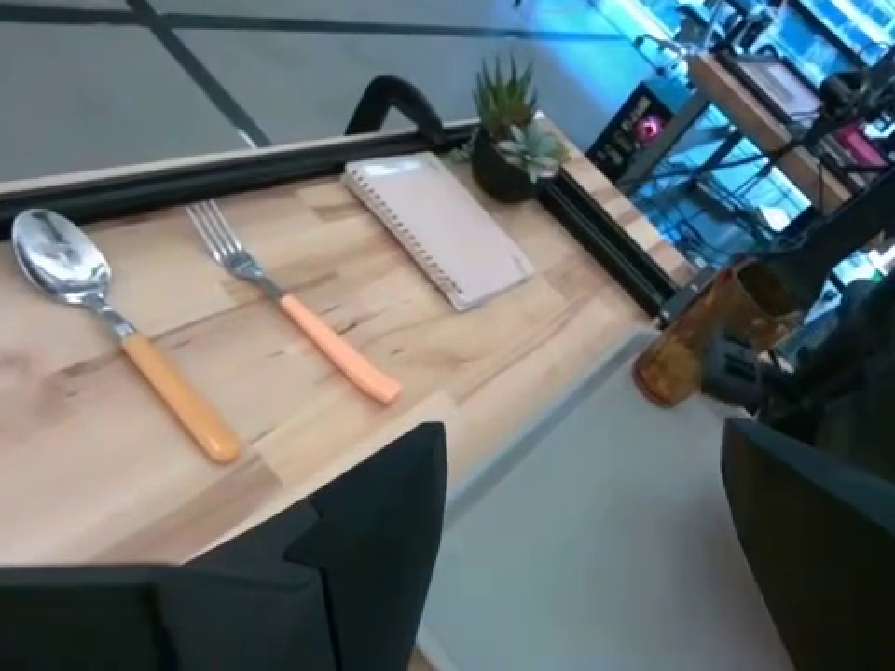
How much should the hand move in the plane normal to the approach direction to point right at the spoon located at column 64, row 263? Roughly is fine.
left by 12 in; down by 1 in
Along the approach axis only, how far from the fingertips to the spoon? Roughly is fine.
10 in
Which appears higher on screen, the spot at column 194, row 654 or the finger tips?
the finger tips
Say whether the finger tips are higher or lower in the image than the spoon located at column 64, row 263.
lower
